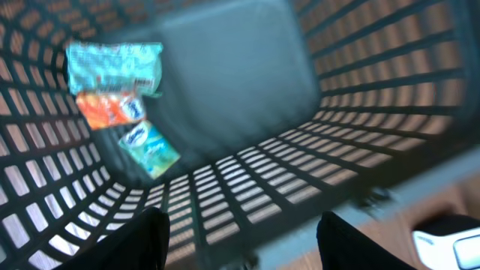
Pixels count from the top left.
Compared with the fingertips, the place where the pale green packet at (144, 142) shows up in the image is higher.
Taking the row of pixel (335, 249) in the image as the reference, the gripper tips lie above it.
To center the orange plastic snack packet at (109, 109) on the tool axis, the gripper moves 17.1 centimeters to the left and 3.5 centimeters down.
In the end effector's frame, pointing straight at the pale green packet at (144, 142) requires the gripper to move down.
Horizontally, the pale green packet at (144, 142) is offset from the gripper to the left.
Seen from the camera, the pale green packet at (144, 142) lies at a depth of 34.0 centimeters.
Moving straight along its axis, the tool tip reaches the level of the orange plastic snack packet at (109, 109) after 22.5 centimeters.
